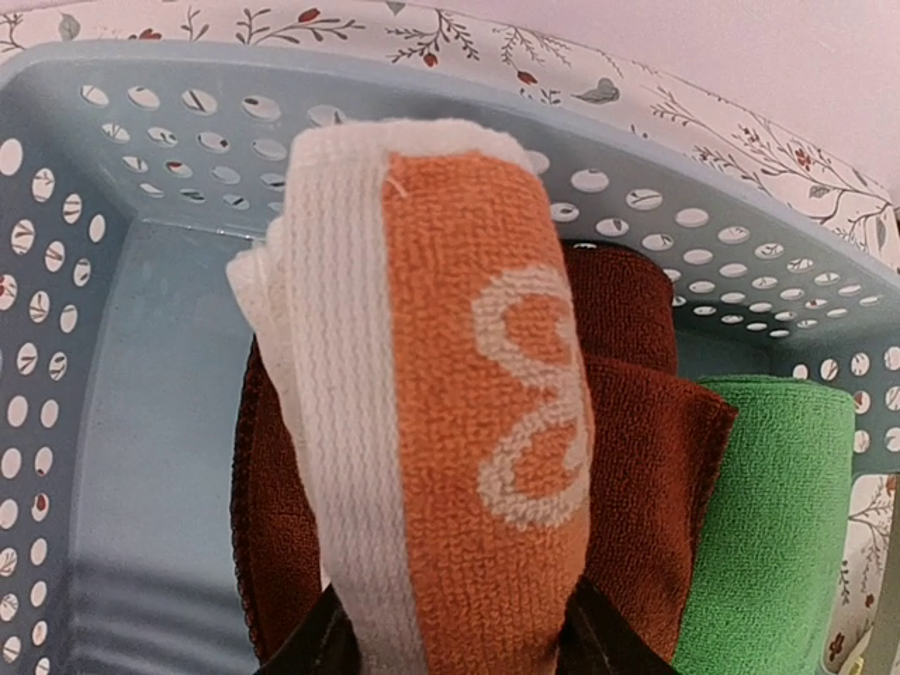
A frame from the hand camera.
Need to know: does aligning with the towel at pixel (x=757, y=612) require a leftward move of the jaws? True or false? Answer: false
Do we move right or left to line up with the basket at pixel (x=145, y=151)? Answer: left
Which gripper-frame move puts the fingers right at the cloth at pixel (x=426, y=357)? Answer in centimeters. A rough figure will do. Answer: left by 0 centimetres, up by 6 centimetres, back by 1 centimetre
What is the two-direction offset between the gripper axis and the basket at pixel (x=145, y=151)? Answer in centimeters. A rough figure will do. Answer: left by 8 centimetres, up by 9 centimetres
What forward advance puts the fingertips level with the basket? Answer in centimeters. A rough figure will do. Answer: 5 centimetres
